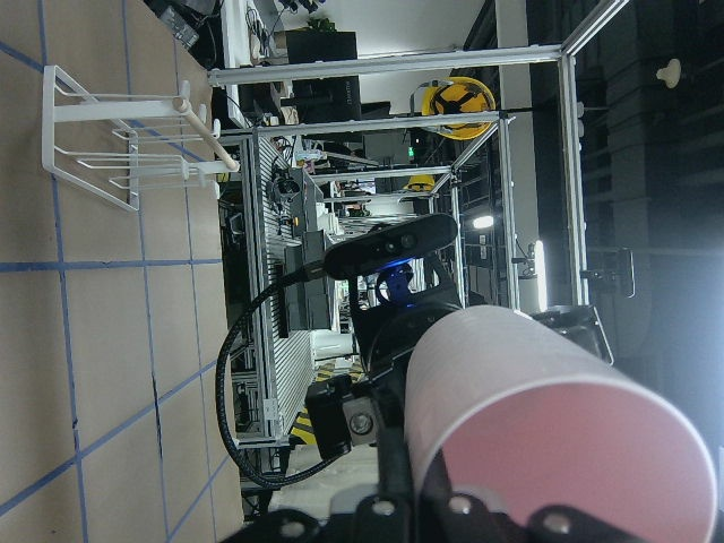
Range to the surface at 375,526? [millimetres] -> 107
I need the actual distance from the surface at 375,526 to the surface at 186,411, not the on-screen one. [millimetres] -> 1014
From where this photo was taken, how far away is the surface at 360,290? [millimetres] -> 339
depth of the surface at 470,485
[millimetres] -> 171
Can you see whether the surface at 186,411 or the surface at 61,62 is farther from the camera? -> surface at 186,411
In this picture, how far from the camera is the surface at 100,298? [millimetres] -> 731
